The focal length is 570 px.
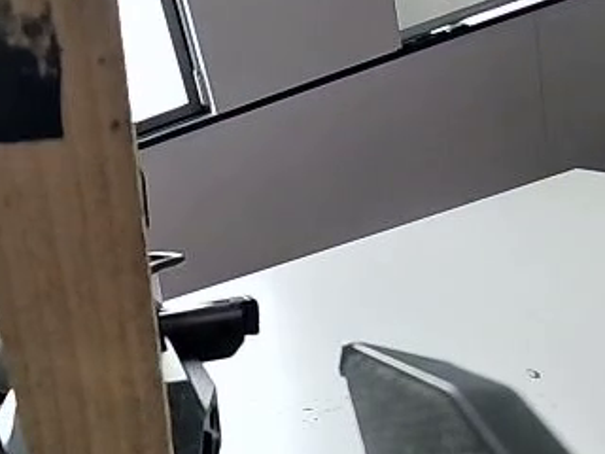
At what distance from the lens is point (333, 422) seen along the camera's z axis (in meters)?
0.49

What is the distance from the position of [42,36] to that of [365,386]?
0.07 m

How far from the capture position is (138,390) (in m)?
0.10

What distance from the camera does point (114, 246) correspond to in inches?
3.64

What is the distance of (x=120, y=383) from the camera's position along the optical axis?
0.321 ft

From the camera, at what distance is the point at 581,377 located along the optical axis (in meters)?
0.49

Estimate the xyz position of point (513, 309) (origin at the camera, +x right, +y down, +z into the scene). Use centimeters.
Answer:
(20.0, 8.4, 61.3)

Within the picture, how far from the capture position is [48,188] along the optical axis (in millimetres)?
89

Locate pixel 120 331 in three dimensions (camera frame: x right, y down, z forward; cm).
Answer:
(-3.2, 1.8, 9.6)

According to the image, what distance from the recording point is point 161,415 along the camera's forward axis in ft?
0.34

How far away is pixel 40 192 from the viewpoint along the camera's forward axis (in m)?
0.09

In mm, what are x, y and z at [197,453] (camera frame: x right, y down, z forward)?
(-24, 54, 131)

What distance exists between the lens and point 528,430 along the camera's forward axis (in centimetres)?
7.0
